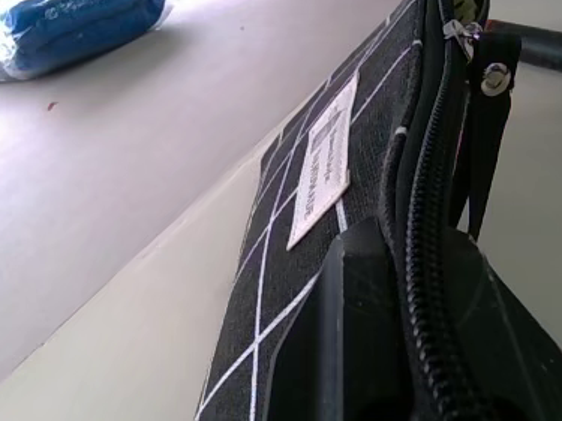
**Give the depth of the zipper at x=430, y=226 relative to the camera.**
7.9 cm

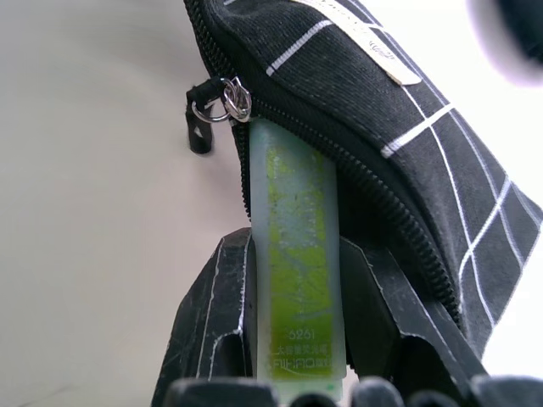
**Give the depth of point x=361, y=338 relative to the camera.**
7.2 cm

